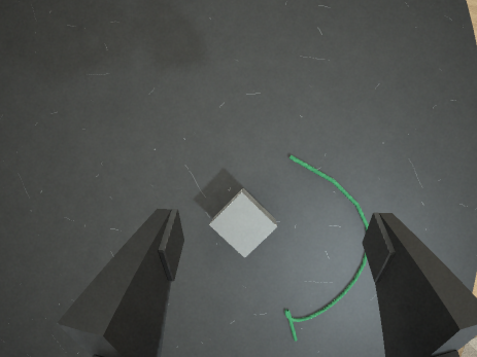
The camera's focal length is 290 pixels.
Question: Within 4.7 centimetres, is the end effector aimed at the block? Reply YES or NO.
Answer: NO

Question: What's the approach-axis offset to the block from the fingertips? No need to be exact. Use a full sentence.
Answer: To be level with the block, the gripper must still advance 9 centimetres.

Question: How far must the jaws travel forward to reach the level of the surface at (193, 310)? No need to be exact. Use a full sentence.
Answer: Measured along the approach axis, the fingertips are short of the surface at (193, 310) by 6 centimetres.

